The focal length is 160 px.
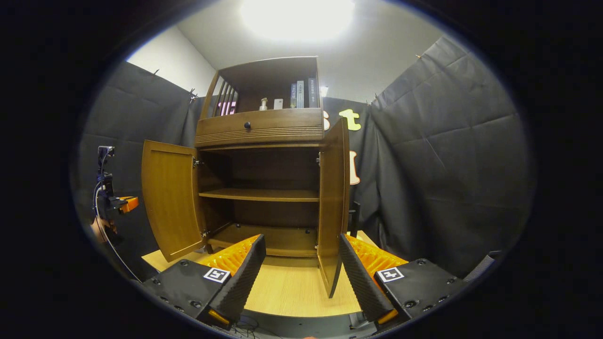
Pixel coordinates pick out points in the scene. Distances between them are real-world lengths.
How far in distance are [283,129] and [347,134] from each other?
326 mm

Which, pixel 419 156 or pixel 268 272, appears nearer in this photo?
pixel 268 272

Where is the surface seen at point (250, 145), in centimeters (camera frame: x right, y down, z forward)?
(-20.1, -11.5, 54.1)

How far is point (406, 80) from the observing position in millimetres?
676

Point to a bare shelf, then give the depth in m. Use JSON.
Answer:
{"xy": [259, 194], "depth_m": 0.596}

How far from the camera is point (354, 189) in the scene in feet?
4.12

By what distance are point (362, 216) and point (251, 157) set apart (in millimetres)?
1054

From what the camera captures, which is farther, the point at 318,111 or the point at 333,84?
the point at 333,84

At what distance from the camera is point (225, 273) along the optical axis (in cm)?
6.3

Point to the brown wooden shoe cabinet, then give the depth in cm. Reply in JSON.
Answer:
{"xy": [264, 127], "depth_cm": 53.8}

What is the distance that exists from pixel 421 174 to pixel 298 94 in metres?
0.85

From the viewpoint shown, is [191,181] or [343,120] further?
[191,181]

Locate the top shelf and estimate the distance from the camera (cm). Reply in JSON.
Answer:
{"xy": [282, 101], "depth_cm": 83.0}

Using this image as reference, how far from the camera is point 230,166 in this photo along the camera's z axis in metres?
0.88

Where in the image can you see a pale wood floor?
(287, 287)

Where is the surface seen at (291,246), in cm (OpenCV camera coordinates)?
(-5.7, 40.4, 64.7)

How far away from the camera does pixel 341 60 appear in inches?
55.39

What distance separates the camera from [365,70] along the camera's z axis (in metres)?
1.42

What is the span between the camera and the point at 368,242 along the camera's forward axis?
789 millimetres

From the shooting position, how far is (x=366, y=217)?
118.9 centimetres

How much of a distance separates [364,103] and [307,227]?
59.24 inches
